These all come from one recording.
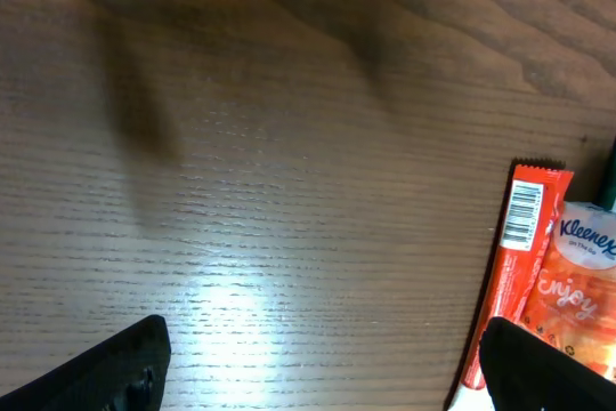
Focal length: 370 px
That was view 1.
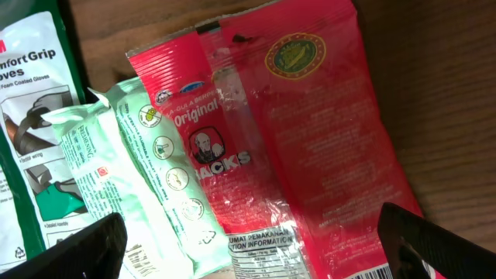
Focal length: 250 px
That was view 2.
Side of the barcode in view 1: right.
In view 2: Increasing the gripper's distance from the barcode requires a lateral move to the right.
